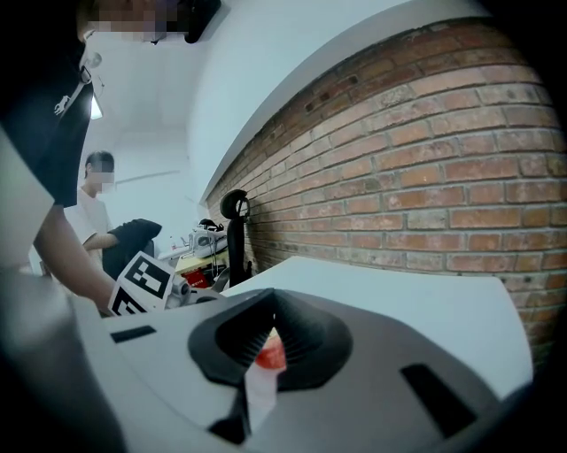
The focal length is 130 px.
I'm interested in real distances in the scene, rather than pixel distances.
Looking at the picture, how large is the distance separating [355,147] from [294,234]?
1.437 feet

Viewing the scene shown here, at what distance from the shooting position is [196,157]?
1.430 meters

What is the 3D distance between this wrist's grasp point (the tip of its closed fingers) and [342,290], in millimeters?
319

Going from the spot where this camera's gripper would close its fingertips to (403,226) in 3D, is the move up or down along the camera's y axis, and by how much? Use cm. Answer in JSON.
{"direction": "up", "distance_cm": 5.0}

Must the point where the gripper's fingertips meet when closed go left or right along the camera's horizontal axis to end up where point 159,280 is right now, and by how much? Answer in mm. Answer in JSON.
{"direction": "left", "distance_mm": 159}

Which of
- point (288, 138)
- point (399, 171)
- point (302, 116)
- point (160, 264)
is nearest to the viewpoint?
point (160, 264)

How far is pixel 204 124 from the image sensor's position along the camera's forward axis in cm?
94.5

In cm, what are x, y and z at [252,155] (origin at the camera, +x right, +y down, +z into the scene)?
(-17.2, -42.1, 74.5)

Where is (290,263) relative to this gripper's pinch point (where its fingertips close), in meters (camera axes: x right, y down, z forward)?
(0.050, 0.122, 0.493)

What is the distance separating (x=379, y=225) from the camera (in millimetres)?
344

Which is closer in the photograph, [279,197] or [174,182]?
[279,197]

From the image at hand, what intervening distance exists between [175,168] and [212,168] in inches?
64.40

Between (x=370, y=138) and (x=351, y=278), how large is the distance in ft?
1.372

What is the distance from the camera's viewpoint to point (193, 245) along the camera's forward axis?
3.050 feet

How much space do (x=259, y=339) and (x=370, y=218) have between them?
1.364 ft

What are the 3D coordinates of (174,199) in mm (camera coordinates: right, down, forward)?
(-1783, -429, 1879)

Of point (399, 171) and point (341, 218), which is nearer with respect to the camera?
point (399, 171)

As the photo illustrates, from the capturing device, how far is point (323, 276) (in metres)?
0.428

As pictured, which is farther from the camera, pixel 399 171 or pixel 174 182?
pixel 174 182

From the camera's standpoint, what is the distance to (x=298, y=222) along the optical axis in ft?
1.977

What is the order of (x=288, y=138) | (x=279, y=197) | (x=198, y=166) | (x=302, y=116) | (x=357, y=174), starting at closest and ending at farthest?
(x=357, y=174) → (x=302, y=116) → (x=288, y=138) → (x=279, y=197) → (x=198, y=166)

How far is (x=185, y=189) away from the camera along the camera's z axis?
1.976 meters

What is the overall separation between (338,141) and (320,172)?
0.124 metres

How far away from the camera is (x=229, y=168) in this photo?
1045 mm

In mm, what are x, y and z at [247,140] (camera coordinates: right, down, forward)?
(-179, -460, 644)

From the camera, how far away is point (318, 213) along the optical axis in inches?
19.96

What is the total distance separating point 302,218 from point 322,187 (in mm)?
170
